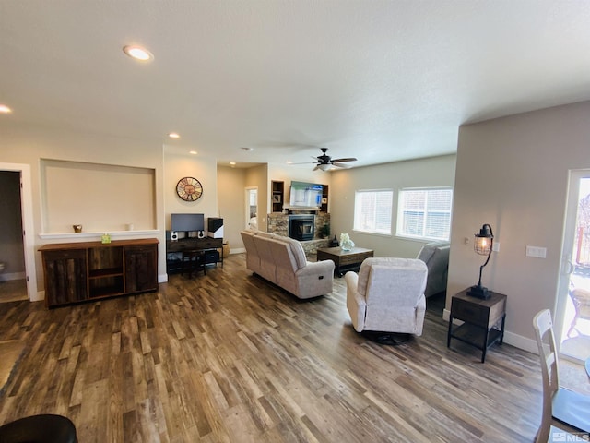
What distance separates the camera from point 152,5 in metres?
1.43

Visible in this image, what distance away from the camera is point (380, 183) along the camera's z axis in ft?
22.9

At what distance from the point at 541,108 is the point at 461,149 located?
842mm

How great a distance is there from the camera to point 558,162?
2711 mm

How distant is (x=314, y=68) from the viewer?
2084mm

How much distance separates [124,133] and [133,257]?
2.09 metres

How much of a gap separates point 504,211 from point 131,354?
15.2 feet

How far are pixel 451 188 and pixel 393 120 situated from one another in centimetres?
317

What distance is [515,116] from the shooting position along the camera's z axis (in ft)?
9.75

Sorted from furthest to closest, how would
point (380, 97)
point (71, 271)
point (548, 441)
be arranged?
1. point (71, 271)
2. point (380, 97)
3. point (548, 441)

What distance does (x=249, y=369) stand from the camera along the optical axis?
2.49 m

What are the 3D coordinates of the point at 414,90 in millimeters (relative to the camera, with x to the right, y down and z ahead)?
(1187, -1297, 2473)

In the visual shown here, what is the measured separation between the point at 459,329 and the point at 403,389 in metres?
1.33

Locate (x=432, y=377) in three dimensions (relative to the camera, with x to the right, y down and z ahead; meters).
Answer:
(1.34, 1.52, 2.42)

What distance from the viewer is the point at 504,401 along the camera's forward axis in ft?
7.06

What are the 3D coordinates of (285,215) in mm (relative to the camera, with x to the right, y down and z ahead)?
(-287, -178, 7375)

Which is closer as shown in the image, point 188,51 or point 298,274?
point 188,51

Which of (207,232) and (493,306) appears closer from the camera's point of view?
(493,306)

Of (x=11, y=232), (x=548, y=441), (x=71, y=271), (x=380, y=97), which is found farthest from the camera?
(x=11, y=232)

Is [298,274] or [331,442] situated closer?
[331,442]

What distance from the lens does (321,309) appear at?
154 inches

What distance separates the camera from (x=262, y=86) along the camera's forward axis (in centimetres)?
241

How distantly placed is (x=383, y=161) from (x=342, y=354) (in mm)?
5120
